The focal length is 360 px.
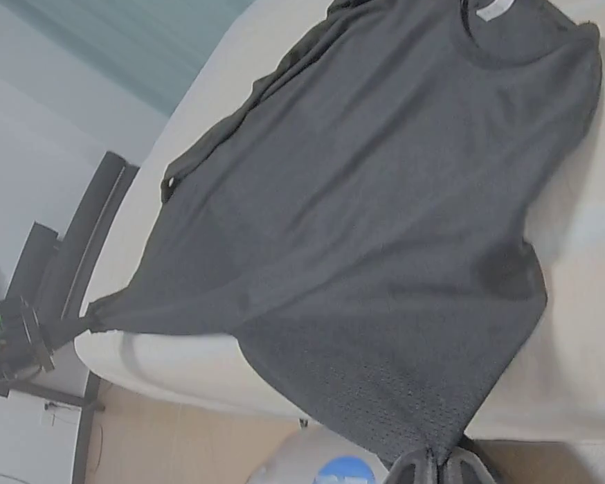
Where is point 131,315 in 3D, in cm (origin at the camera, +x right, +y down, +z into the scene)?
(-19.7, 7.8, 40.9)

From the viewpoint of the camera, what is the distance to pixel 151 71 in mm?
2399

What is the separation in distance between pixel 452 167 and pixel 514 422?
0.411 ft

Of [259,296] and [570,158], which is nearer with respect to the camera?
[570,158]

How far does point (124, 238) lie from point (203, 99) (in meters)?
0.365

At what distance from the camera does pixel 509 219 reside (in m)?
0.120

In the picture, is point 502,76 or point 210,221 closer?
point 502,76

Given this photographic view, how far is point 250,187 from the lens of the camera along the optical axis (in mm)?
342

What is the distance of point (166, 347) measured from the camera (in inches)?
14.77

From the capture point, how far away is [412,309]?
0.136m

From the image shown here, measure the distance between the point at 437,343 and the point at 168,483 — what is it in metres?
1.439

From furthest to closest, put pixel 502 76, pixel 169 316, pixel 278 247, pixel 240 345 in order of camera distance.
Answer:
pixel 169 316 > pixel 278 247 > pixel 240 345 > pixel 502 76

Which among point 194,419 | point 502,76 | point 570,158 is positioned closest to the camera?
point 570,158

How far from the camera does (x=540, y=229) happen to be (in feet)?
0.379

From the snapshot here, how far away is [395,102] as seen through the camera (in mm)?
229

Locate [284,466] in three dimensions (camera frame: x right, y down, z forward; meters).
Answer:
(-0.036, 0.259, 0.388)

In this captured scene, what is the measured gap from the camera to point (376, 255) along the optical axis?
0.544 ft

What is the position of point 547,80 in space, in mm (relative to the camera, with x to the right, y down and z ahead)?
(114, -84, 141)

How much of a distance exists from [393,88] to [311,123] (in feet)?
0.287

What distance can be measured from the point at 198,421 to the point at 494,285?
4.144ft

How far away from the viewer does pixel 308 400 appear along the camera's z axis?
156 millimetres

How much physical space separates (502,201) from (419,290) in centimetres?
4.9

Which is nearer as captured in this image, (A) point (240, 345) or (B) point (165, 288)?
(A) point (240, 345)
